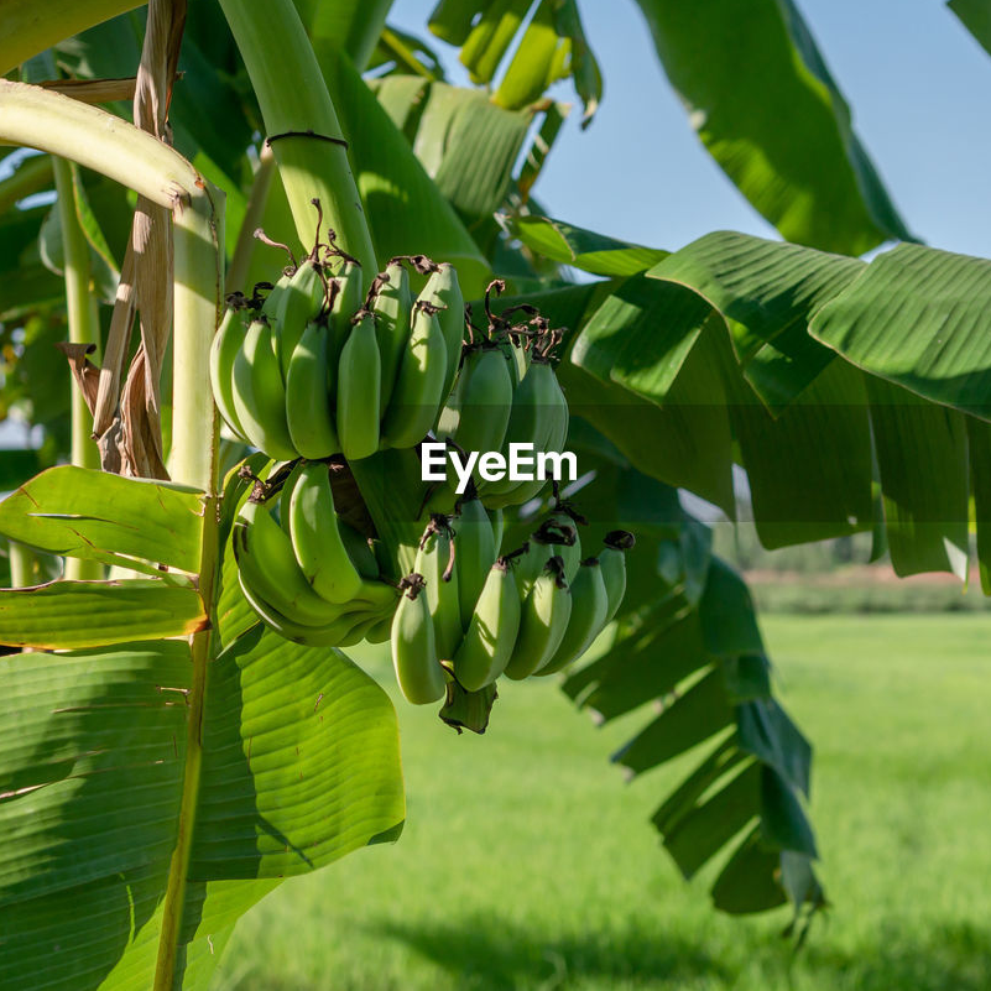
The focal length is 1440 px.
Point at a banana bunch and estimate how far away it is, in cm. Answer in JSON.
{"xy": [338, 359], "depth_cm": 103.0}
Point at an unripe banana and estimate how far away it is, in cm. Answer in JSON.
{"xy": [531, 429], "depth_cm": 108.7}
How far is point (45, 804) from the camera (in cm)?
119.5
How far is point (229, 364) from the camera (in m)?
1.05
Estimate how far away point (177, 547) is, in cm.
119.0
